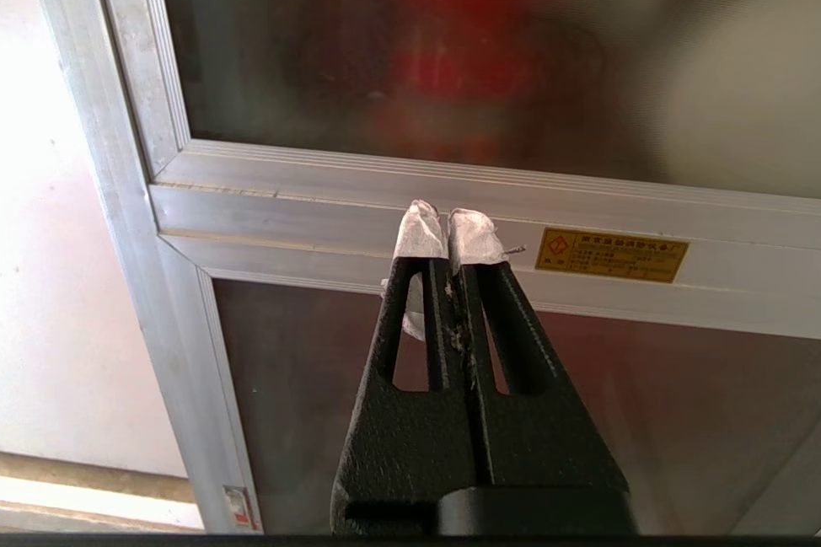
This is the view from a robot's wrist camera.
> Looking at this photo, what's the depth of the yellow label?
Roughly 35.3 cm.
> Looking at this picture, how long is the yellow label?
Roughly 9.2 cm.
